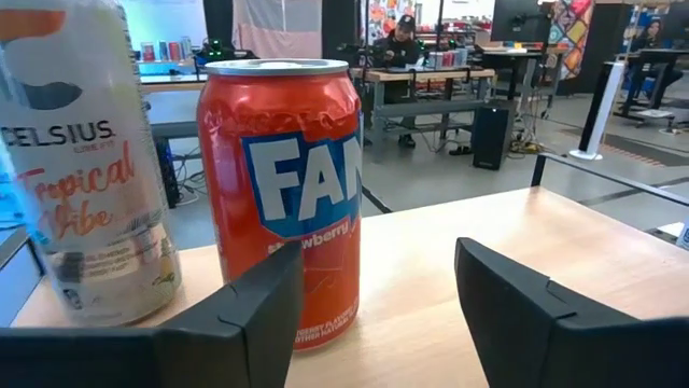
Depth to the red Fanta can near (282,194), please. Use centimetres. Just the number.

12.6

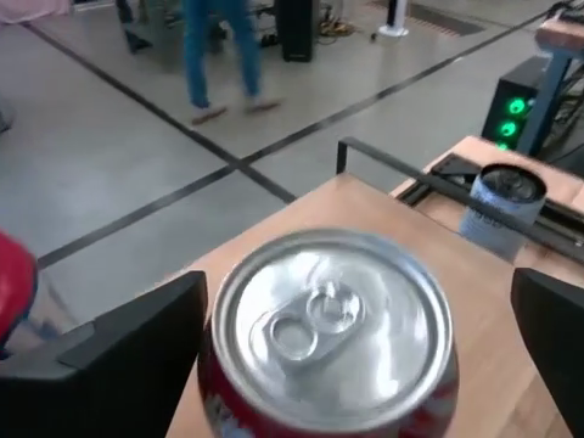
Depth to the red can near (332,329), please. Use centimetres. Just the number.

9.0

